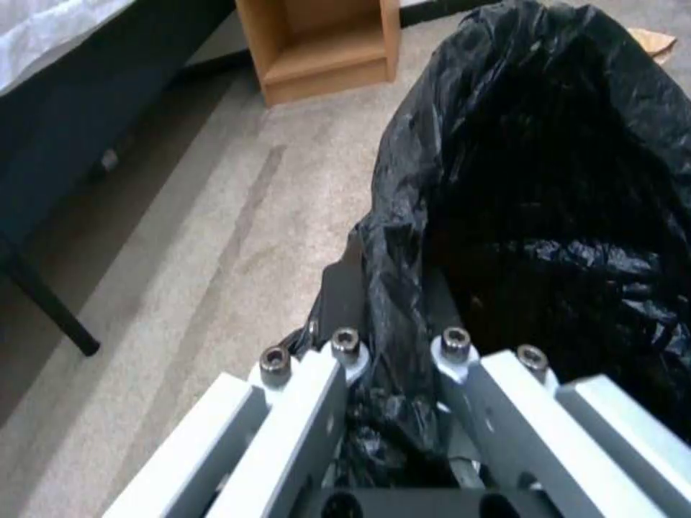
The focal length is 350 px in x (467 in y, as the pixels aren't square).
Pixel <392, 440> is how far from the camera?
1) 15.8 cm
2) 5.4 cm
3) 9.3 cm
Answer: 3) 9.3 cm
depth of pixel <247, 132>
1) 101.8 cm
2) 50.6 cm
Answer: 1) 101.8 cm
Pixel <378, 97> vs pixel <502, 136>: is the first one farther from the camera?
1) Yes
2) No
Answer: 1) Yes
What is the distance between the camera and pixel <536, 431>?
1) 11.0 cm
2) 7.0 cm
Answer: 2) 7.0 cm
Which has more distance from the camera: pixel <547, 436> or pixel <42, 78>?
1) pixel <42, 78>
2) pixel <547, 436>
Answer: 1) pixel <42, 78>
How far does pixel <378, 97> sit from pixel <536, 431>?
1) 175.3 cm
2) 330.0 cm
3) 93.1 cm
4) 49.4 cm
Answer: 3) 93.1 cm
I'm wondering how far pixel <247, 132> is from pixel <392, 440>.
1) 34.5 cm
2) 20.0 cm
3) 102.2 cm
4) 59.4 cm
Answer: 3) 102.2 cm
